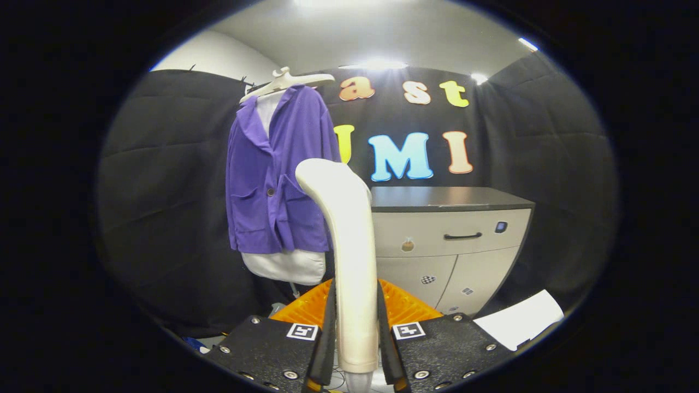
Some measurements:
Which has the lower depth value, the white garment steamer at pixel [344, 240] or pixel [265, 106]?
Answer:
the white garment steamer at pixel [344, 240]
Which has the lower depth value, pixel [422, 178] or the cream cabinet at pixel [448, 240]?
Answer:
the cream cabinet at pixel [448, 240]
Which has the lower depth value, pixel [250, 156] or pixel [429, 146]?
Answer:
pixel [250, 156]
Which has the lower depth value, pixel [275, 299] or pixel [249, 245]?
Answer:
pixel [249, 245]
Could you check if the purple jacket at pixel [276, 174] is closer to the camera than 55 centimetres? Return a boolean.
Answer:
true
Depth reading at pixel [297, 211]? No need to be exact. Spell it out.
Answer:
forty-four centimetres
